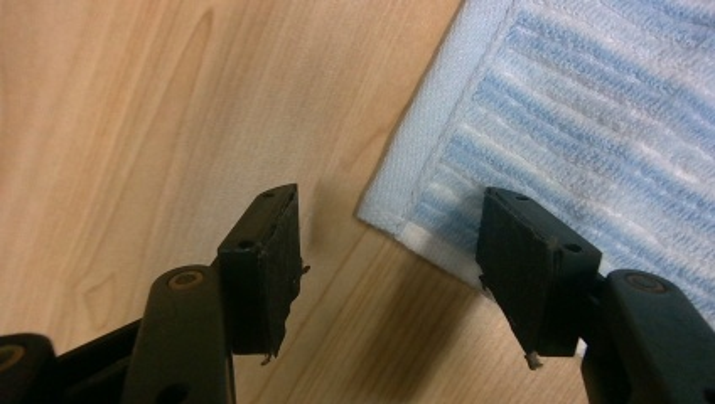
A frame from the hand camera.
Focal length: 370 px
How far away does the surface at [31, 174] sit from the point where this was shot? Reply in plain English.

I'd say 0.124 meters.

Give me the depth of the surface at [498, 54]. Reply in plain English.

About 0.103 meters.

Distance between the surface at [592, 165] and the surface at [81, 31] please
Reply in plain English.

Approximately 0.162 meters.

